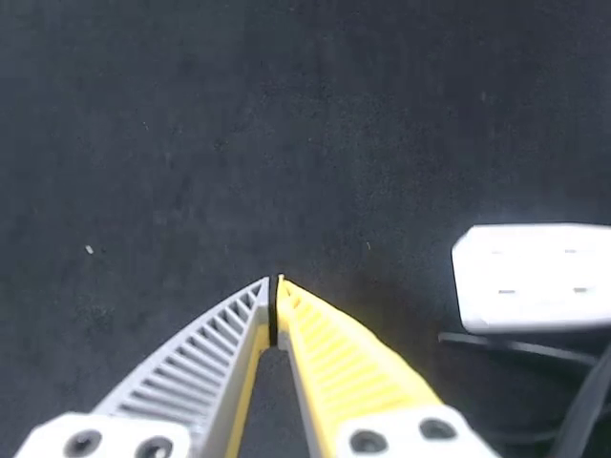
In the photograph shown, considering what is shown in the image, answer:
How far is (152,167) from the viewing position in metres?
0.187

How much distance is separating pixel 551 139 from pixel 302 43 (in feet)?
0.352

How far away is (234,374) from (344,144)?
109 millimetres

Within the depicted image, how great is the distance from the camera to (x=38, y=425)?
16.4 cm

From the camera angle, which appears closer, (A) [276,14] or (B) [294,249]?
(B) [294,249]

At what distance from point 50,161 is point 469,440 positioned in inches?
7.77

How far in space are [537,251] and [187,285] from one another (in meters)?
0.123

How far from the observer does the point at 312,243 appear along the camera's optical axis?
16.5 centimetres

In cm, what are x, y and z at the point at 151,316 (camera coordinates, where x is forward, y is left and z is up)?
(16.8, 5.6, -3.6)

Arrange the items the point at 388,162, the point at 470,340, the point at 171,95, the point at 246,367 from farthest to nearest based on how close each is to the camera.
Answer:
the point at 171,95
the point at 388,162
the point at 470,340
the point at 246,367

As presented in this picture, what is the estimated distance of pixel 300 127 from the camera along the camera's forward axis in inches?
7.07

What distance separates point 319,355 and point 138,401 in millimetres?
38

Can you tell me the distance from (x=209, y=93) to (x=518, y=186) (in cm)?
13.1

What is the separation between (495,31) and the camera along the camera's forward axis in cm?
17.7

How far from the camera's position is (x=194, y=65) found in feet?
0.647

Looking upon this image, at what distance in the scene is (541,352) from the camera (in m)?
0.142

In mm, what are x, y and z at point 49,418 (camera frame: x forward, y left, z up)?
(164, 93, -74)

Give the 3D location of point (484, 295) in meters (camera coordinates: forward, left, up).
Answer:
(0.130, -0.057, -0.022)

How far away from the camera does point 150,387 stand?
0.085 m

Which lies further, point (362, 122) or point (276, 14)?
point (276, 14)

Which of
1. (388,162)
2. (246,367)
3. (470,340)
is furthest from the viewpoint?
(388,162)

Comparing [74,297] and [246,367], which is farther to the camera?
[74,297]

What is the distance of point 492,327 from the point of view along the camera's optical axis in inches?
5.27
